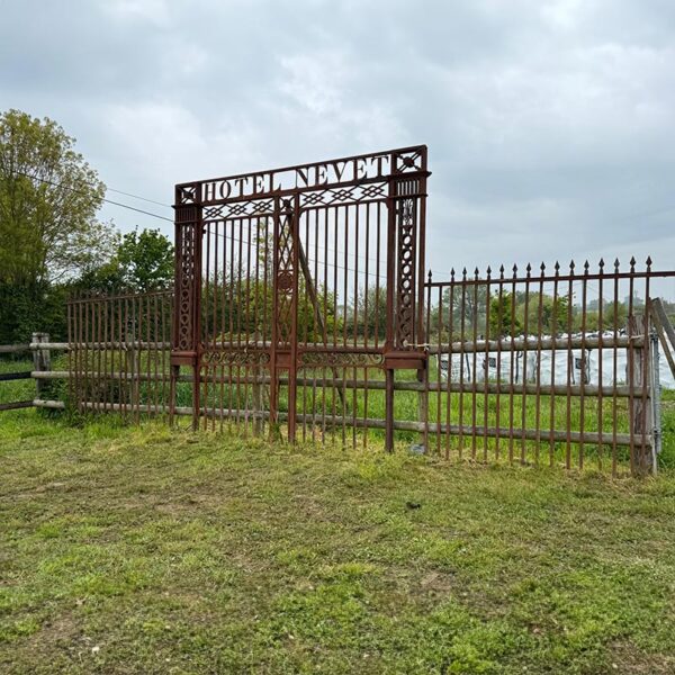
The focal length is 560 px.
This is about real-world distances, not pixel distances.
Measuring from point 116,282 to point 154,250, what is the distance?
5842 millimetres

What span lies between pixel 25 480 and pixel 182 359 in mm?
2237

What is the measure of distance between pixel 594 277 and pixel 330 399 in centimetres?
431

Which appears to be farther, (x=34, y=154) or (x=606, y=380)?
(x=34, y=154)

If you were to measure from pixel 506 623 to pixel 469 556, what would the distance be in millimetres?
705

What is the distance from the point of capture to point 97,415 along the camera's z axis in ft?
24.3

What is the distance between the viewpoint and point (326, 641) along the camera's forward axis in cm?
222

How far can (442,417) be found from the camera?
23.1 feet

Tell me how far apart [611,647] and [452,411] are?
6.53 m

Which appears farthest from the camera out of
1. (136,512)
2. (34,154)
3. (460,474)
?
(34,154)

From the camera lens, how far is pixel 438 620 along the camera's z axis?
2359 millimetres

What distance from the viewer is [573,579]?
2.71 m

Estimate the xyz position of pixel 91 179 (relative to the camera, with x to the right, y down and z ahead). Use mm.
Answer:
(-9649, -6205, 21953)

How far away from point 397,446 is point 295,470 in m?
1.27

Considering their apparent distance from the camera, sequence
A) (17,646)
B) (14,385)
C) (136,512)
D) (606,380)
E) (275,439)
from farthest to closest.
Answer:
(606,380) → (14,385) → (275,439) → (136,512) → (17,646)

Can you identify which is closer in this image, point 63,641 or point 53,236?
point 63,641

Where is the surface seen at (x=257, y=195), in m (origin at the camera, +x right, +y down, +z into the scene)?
(-0.88, -1.55, 6.11)

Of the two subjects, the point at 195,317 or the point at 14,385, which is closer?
the point at 195,317

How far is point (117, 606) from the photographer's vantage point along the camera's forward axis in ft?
8.25

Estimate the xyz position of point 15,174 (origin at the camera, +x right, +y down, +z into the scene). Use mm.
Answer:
(-11734, -5918, 20359)

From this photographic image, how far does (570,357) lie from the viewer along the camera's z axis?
455 centimetres

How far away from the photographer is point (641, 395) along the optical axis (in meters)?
4.53

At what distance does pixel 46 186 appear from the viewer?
20797 mm
